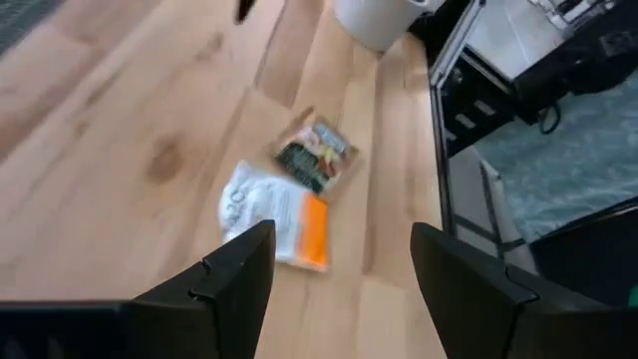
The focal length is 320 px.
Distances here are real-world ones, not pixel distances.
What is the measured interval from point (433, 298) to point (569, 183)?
7.603 feet

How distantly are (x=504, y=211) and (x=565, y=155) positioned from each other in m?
0.50

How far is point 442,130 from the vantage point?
42.0cm

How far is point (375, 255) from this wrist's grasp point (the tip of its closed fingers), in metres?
0.16

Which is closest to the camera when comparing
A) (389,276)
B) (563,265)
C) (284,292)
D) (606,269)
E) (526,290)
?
(526,290)

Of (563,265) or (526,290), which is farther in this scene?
(563,265)

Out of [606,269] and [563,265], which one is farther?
[563,265]

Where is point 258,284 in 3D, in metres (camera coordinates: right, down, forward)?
(-0.016, 0.026, 0.083)

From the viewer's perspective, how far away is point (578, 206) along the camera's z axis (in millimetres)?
1849

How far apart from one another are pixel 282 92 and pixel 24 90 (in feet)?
0.57

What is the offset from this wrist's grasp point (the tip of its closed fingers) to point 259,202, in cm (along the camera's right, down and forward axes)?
(-5.2, -0.5, 10.9)

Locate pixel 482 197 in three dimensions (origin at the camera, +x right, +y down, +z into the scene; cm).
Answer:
(105.4, 10.2, 209.8)

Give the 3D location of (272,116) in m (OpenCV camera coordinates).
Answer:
(-0.040, -0.055, 0.268)

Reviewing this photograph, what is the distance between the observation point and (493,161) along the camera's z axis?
2381mm

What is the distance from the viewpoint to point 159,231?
0.593 feet

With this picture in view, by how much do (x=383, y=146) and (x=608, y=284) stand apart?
1997 millimetres

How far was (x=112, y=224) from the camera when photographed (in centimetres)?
16.9

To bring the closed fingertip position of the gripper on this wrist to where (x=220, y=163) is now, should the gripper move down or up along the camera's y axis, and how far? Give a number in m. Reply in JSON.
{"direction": "up", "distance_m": 0.032}

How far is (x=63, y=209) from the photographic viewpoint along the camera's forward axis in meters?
0.16

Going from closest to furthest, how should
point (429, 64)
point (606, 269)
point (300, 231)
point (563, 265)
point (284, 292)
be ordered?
point (284, 292) → point (300, 231) → point (429, 64) → point (606, 269) → point (563, 265)

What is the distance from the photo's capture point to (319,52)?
1.146 ft

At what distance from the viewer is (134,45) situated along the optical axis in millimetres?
227

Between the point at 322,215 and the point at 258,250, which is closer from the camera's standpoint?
the point at 258,250

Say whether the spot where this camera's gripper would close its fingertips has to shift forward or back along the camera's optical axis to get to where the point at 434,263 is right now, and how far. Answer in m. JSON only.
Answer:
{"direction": "back", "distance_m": 0.019}

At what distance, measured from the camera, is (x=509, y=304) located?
0.201ft

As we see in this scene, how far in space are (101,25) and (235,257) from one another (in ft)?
0.76

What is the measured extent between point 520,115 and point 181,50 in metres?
0.60
